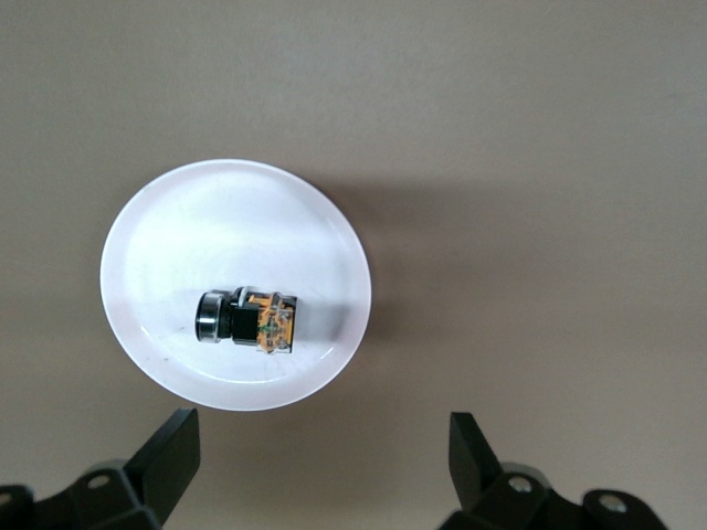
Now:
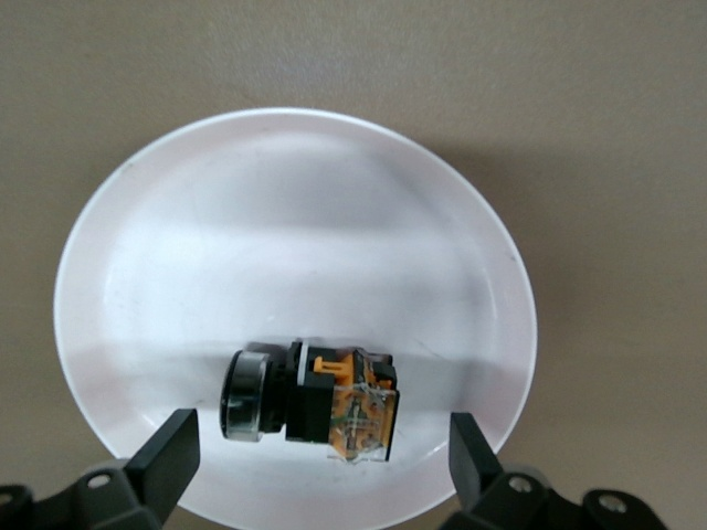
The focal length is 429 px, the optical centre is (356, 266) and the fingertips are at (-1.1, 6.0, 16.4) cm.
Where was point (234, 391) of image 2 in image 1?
[203, 313]
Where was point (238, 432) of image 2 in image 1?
[205, 337]
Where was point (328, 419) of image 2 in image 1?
[256, 327]
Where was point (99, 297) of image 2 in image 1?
[123, 262]
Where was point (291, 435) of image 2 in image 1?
[236, 337]
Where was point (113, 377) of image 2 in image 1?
[130, 310]
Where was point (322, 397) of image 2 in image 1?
[252, 314]
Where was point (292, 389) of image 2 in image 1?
[235, 309]
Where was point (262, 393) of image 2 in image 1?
[218, 314]
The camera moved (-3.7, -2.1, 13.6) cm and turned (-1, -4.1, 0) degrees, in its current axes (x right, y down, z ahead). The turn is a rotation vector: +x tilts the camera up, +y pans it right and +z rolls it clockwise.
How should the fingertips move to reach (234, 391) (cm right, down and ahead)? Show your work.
Match in image 1: (203, 313)
Lens distortion: small
Corrected for the turn = (203, 313) rotated by (1, 4.1, 0) degrees = (237, 304)
Shift in y = 304 - 391 = -87 px
Pixels from centre = 304 - 266 = 38 px
Depth = (focal length * move down - pixels from centre * move ahead) / shift = (429 * (-2.1) - 38 * 13.6) / (-87) = (-900.9 - 516.8) / (-87) = -1417.7 / (-87) = 16.3 cm
Right of the camera = (x - centre x) * depth / focal length = (234 - 356) * 16.3 / 429 = -4.6 cm
Down from the camera = (y - centre y) * depth / focal length = (391 - 266) * 16.3 / 429 = 4.7 cm
From the fingertips = (right, down, depth) - fingertips = (-4.6, 4.7, 16.3) - (-1.1, 6.0, 16.4) = (-3.5, -1.3, -0.1) cm
Would the fingertips close on that exact spot? maybe
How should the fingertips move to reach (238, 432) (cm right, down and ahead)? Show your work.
Match in image 1: (205, 337)
Lens distortion: small
Corrected for the turn = (205, 337) rotated by (1, 4.1, 0) degrees = (239, 328)
Shift in y = 328 - 432 = -104 px
Pixels from centre = 328 - 266 = 62 px
Depth = (focal length * move down - pixels from centre * move ahead) / shift = (429 * (-2.1) - 62 * 13.6) / (-104) = (-900.9 - 843.2) / (-104) = -1744.1 / (-104) = 16.8 cm
Right of the camera = (x - centre x) * depth / focal length = (238 - 356) * 16.8 / 429 = -4.6 cm
Down from the camera = (y - centre y) * depth / focal length = (432 - 266) * 16.8 / 429 = 6.5 cm
From the fingertips = (right, down, depth) - fingertips = (-4.6, 6.5, 16.8) - (-1.1, 6.0, 16.4) = (-3.5, 0.5, 0.4) cm
Would the fingertips close on that exact spot? maybe
